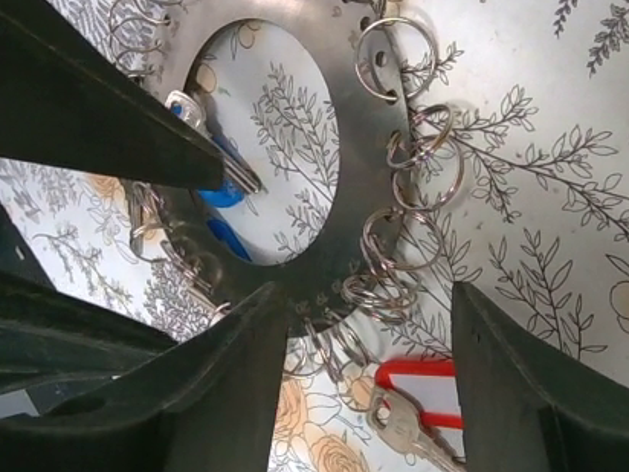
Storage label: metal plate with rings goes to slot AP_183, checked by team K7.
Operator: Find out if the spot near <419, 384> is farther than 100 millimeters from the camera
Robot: yep
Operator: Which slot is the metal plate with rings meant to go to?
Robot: The metal plate with rings goes to slot AP_183.
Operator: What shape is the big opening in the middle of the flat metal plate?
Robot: Oval
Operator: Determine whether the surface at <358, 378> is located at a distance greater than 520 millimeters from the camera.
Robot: nope
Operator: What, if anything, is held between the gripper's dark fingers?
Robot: Nothing
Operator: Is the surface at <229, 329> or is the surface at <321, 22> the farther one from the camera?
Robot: the surface at <321, 22>
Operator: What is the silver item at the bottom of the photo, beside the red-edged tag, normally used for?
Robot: Opening a lock
